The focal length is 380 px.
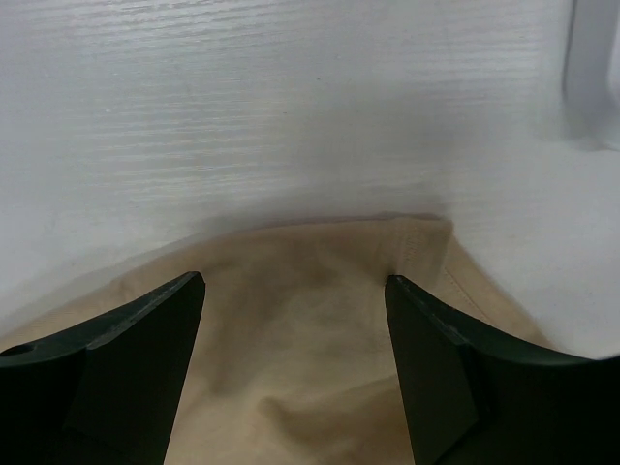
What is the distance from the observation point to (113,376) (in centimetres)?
8.3

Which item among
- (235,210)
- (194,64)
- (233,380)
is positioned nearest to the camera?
(194,64)

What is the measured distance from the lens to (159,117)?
0.139 meters

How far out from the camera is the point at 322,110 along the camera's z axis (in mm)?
141

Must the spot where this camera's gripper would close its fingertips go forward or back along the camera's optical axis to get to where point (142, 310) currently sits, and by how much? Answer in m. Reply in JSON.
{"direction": "back", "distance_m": 0.047}

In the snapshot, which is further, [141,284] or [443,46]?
[141,284]

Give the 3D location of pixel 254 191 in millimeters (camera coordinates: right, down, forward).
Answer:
(-21, -19, 153)

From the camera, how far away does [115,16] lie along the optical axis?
126mm

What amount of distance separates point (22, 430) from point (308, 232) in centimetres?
11.4

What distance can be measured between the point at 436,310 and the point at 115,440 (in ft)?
0.275

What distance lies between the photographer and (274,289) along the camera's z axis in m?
0.166

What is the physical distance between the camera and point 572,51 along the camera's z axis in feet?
0.446

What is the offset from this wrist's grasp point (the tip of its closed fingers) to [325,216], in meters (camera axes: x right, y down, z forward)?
(0.013, -0.026, 0.009)

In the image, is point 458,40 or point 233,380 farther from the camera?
point 233,380

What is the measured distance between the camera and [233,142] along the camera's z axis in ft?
0.474

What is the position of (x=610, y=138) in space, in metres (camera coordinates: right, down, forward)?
(0.107, -0.035, 0.132)

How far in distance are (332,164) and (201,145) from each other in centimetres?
5.1

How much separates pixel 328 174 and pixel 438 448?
0.329 feet

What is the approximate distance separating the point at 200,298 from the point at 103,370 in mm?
69

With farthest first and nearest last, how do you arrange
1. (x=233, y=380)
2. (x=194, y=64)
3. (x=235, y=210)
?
(x=233, y=380) > (x=235, y=210) > (x=194, y=64)

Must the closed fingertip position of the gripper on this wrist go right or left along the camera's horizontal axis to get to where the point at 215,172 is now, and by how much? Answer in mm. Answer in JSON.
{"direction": "left", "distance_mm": 30}

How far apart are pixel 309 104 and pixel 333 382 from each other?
0.128 meters

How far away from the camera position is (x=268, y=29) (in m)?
0.130

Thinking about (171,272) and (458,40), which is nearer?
(458,40)

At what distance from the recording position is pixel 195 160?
14.6 cm

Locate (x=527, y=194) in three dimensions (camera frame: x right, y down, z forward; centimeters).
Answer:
(9.4, -1.9, 15.9)

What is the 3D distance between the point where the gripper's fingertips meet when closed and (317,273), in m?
0.018
